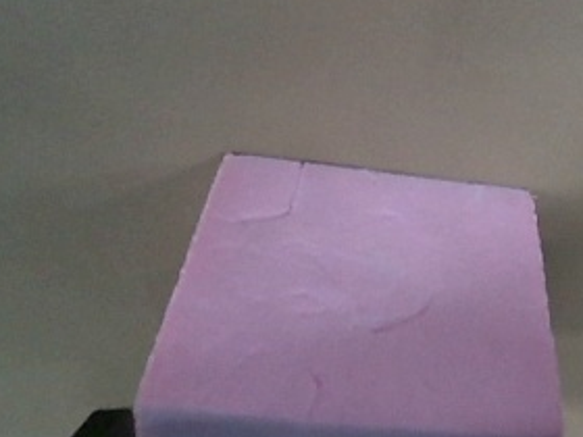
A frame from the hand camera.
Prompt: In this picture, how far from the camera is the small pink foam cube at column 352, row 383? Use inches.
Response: 4.8 inches

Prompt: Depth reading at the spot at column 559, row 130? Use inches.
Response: 5.9 inches

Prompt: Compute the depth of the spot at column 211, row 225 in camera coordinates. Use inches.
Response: 5.8 inches

